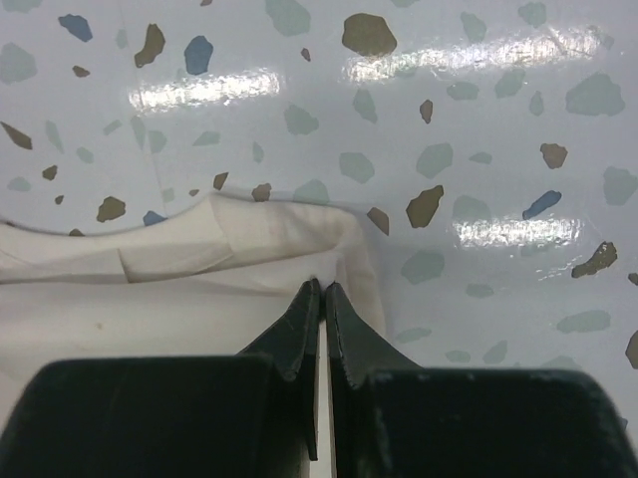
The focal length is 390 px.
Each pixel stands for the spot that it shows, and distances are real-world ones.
Input: Calculate the distance from pixel [615, 247] to pixel [203, 45].
Output: Approx. 188 mm.
Input: between pixel [83, 144] and pixel [615, 247] which is further from camera
Output: Pixel [83, 144].
Input: please estimate depth for pixel [553, 184]
Output: Approx. 154 mm.
Input: What depth does the camera see pixel [257, 40] at?
Output: Approx. 156 mm.
